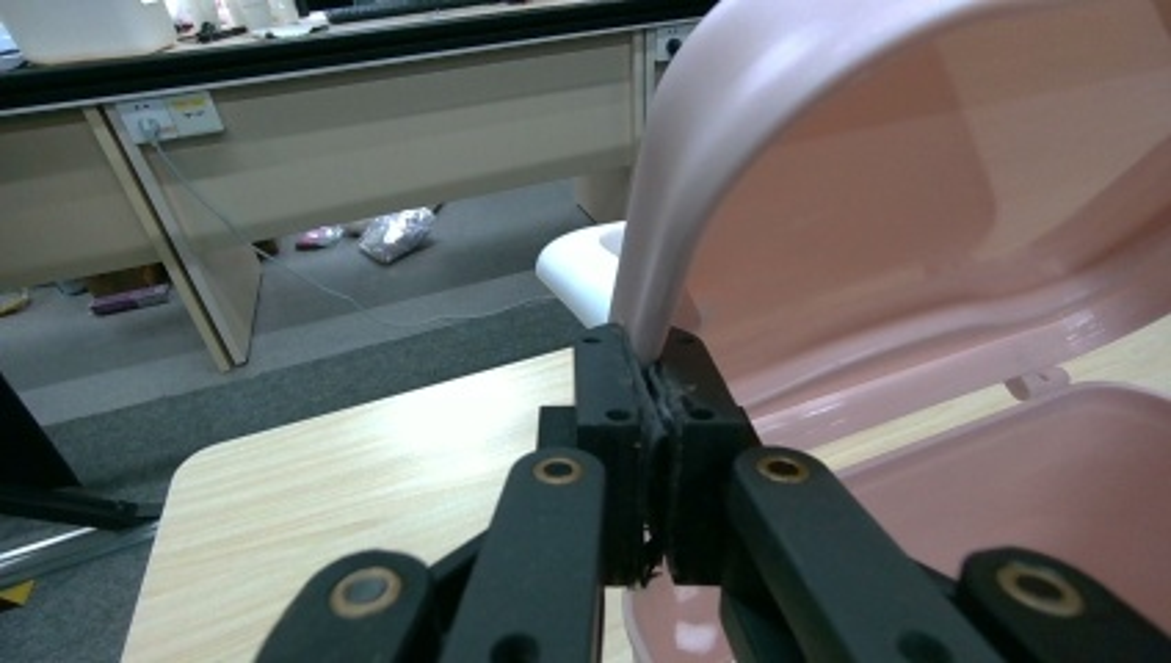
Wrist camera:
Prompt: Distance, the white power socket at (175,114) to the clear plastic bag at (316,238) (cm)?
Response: roughly 90.0 centimeters

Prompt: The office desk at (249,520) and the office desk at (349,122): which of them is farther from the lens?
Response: the office desk at (349,122)

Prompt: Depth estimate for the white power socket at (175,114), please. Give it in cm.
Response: roughly 122.1 centimeters

